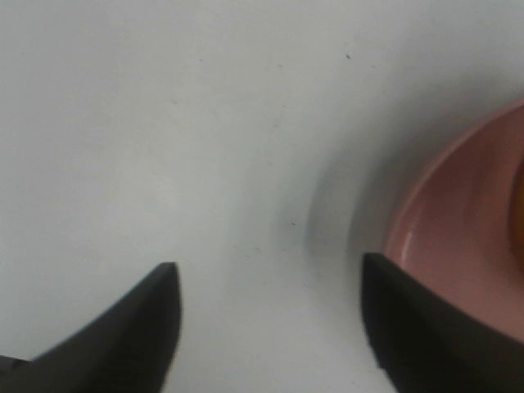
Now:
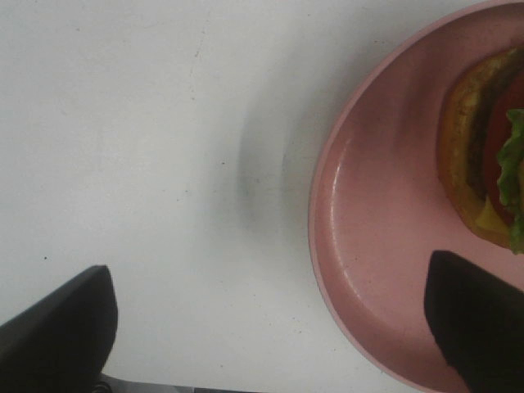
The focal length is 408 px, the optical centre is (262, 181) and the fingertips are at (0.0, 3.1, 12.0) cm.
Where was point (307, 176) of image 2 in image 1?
[375, 241]
